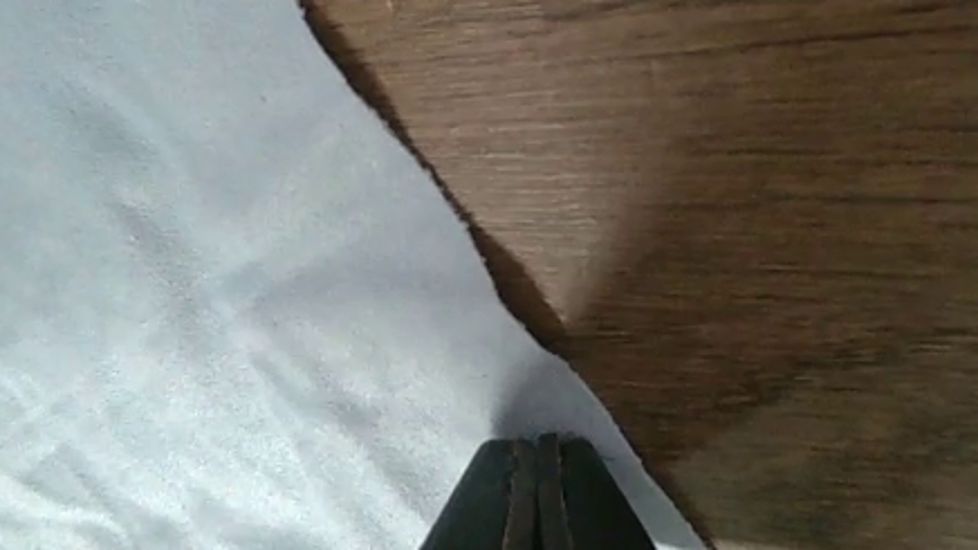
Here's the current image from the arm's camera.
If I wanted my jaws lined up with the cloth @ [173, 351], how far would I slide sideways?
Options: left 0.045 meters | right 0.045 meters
left 0.045 meters
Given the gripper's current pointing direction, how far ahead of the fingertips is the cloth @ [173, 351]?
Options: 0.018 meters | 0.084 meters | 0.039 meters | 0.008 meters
0.018 meters
